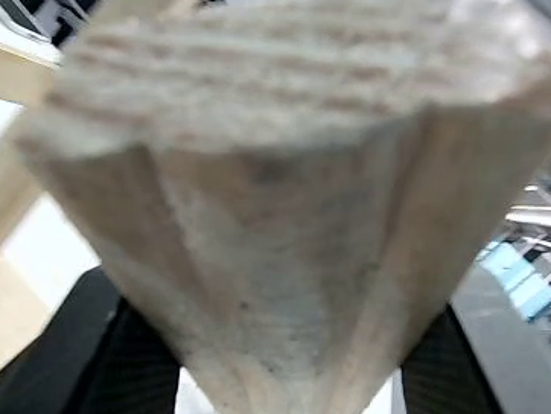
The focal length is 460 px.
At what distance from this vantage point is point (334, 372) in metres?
0.072

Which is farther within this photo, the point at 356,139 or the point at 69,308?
the point at 69,308

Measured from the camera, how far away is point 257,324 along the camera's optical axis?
2.40 inches

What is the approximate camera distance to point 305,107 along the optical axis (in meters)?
0.045

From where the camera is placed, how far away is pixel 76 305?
6.6 centimetres

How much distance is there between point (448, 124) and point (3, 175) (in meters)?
0.273

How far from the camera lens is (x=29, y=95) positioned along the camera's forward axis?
235mm

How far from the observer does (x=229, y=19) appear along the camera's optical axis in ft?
0.179

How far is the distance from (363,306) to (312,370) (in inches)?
0.66

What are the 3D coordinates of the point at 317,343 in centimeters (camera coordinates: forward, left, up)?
(6.4, -0.6, -1.9)

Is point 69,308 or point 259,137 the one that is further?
point 69,308

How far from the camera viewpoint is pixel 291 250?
0.168 feet

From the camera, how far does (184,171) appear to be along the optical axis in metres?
0.046

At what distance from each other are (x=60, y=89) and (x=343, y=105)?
0.105 ft

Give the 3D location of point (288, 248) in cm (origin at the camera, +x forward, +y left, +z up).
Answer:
(5.1, -0.1, -0.5)

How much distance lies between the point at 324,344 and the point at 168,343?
0.086 ft

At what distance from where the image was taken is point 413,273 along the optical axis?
5.7cm

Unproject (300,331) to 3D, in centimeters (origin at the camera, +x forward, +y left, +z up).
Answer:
(6.1, -0.3, -1.7)

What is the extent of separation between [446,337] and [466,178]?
2.6cm
